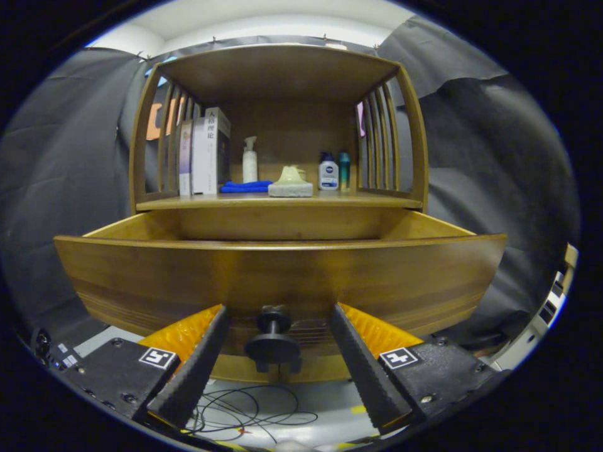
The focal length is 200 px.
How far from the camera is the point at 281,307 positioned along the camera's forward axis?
0.140m

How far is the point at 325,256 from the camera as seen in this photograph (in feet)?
0.434

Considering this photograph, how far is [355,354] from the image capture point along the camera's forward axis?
0.276ft

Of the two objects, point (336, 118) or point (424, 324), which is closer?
point (424, 324)

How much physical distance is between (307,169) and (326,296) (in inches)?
22.01

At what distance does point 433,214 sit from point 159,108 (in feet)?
5.396

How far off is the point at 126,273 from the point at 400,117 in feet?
4.170

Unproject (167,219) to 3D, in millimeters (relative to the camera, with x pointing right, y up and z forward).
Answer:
(-267, 17, 341)

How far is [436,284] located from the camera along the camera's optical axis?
0.152 m

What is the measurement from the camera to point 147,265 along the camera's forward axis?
12.2 centimetres

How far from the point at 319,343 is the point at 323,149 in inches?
24.55

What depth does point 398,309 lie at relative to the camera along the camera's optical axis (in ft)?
0.502

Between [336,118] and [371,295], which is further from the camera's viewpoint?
[336,118]

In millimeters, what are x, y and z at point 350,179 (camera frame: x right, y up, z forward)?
(164, 178, 646)

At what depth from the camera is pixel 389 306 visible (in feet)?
0.494

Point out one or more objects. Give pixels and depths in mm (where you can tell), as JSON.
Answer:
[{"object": "white pump bottle", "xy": [250, 160], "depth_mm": 562}, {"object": "folded blue cloth", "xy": [246, 185], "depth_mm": 484}, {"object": "top shelf", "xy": [277, 69]}, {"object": "pale green soap-like block", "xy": [291, 189], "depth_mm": 309}, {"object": "countertop stand books", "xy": [202, 154], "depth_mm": 432}]

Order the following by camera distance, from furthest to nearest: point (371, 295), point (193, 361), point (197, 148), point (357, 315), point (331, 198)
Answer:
1. point (197, 148)
2. point (331, 198)
3. point (371, 295)
4. point (357, 315)
5. point (193, 361)

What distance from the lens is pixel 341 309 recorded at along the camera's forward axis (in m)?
0.131
